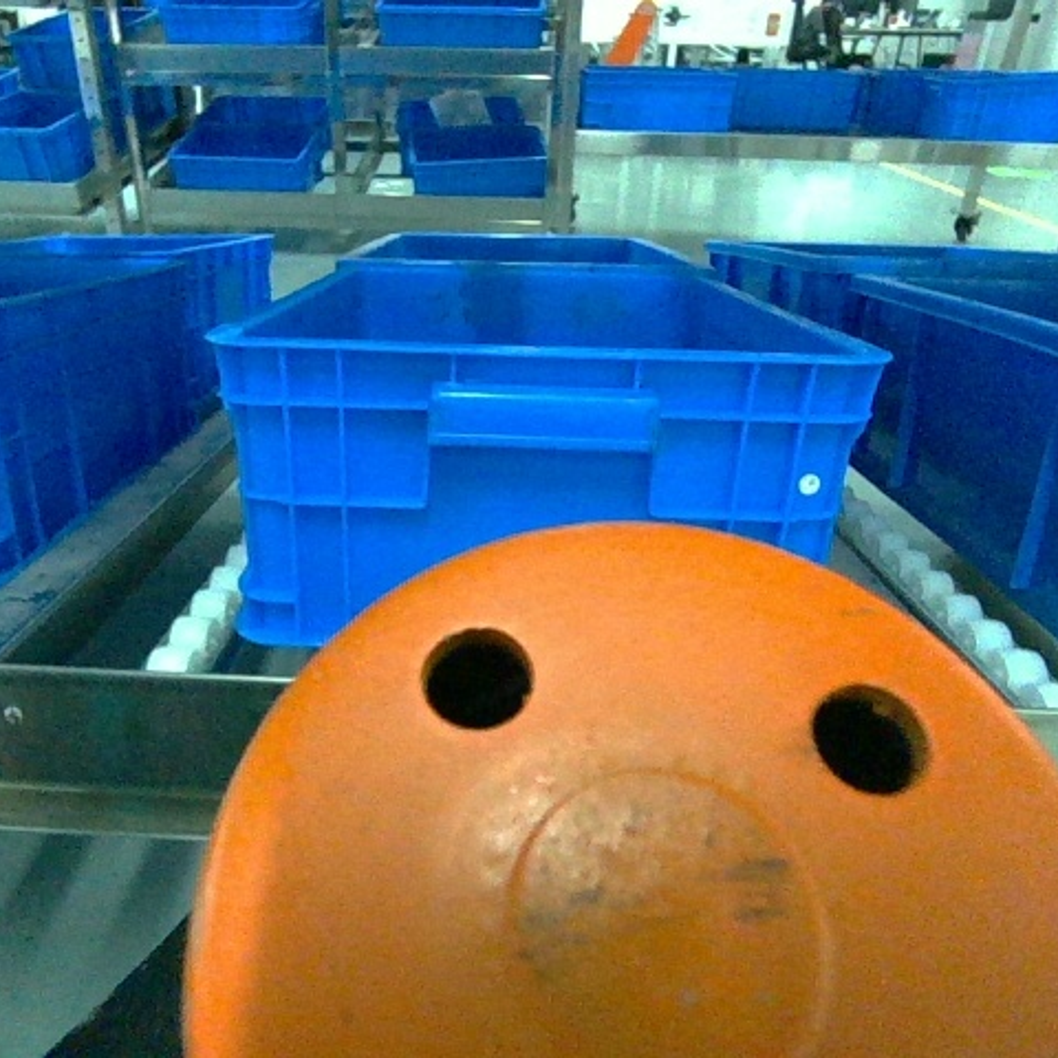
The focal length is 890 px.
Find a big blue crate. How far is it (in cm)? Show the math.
Location: (428, 413)
Opposite edges: (241, 469), (882, 362)
Apparent span = √((882 - 241)² + (469 - 362)²) = 650 px
Actual span ≈ 30.4 cm
Depth = focal length · actual span / apparent span = 890 · 30.4 / 650 = 41.6 cm
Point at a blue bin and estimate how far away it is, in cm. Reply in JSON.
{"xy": [1006, 435], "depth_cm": 55.7}
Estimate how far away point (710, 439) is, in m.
0.415
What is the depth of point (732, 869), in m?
0.066
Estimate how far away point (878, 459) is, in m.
0.767
